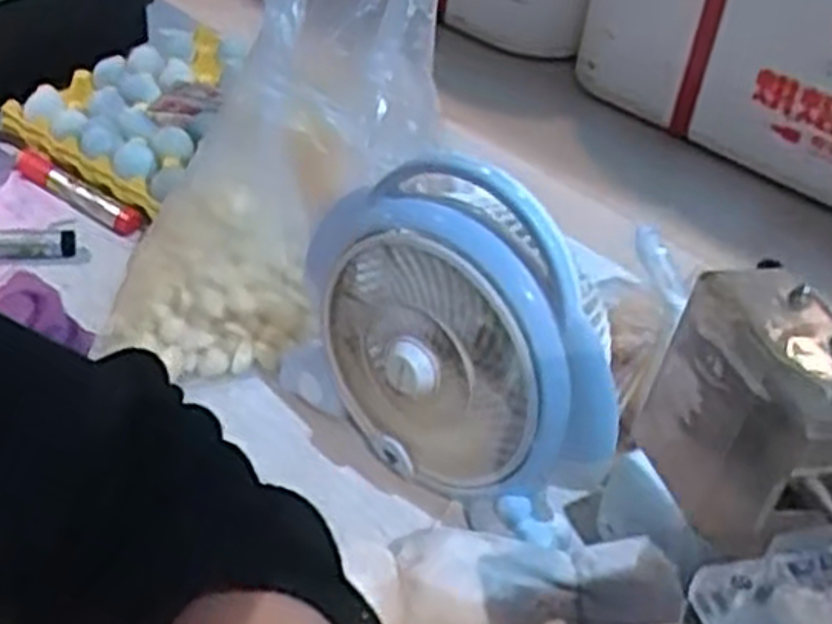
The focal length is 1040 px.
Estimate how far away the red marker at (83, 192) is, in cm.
104.6
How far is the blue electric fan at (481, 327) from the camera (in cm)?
73.1
